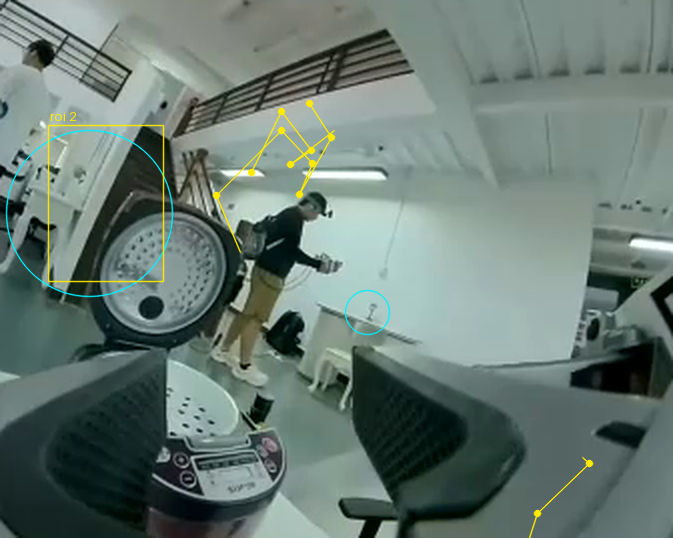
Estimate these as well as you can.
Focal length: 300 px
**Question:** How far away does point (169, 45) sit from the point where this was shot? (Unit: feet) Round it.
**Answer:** In this image, the depth of point (169, 45) is roughly 14 feet.

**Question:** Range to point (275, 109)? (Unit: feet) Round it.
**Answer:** The camera is separated from point (275, 109) by 11 feet.

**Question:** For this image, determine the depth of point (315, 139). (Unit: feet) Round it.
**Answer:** Point (315, 139) lies at roughly 11 feet from the camera.

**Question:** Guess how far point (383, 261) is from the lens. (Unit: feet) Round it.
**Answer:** In this image, the depth of point (383, 261) is roughly 11 feet.

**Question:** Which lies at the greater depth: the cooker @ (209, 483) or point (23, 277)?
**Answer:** Of the cooker @ (209, 483) and point (23, 277), the one with the larger depth is point (23, 277).

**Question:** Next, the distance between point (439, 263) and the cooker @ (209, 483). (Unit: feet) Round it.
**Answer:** Straight-line distance, point (439, 263) to the cooker @ (209, 483): 10 feet.

